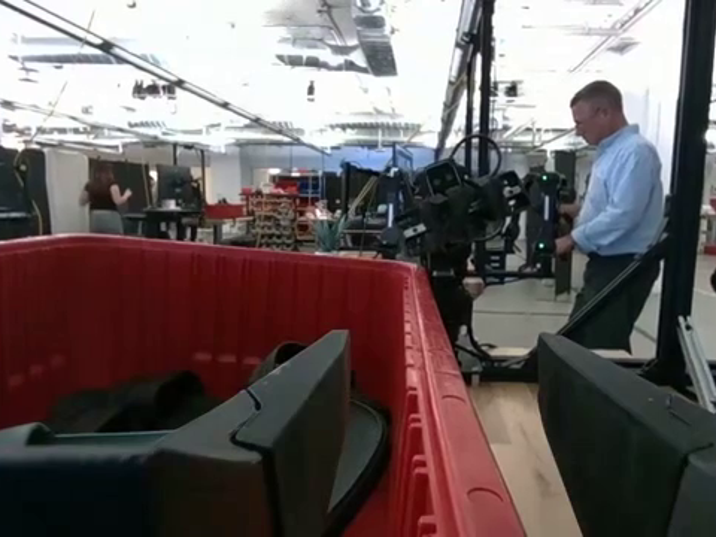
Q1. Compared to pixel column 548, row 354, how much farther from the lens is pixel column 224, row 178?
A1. Around 6.35 m, I think.

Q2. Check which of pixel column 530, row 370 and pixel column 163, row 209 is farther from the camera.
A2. Pixel column 163, row 209 is further.

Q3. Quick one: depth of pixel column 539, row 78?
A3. Pixel column 539, row 78 sits about 5.32 m away.

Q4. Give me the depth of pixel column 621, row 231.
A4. Estimated at 1.79 m.

